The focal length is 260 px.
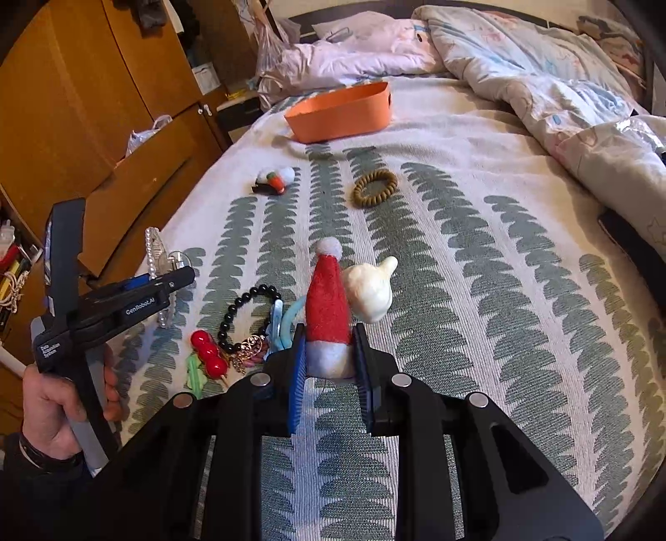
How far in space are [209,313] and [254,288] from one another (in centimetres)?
5.8

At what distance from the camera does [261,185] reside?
35.1 centimetres

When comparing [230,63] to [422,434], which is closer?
[422,434]

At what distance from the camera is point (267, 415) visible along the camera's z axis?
0.221 ft

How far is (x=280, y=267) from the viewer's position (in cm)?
26.0

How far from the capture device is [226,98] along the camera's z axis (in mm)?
1457

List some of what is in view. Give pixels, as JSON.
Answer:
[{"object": "black bead bracelet", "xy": [250, 312]}]

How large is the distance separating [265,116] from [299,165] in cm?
53.8

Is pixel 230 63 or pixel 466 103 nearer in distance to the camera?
pixel 466 103

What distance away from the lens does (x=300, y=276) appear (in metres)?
0.246

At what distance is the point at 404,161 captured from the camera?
0.310 m

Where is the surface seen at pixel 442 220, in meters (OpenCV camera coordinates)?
(0.104, -0.043, 0.216)

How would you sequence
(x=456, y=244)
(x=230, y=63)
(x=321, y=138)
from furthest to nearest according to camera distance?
(x=230, y=63) > (x=321, y=138) > (x=456, y=244)

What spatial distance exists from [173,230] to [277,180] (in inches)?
7.85

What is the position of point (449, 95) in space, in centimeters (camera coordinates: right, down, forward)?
(31.4, -44.7, 50.3)

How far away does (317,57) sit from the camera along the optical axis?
0.677 metres

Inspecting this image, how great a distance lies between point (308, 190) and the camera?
1.136 ft

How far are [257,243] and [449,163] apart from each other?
26.3 centimetres
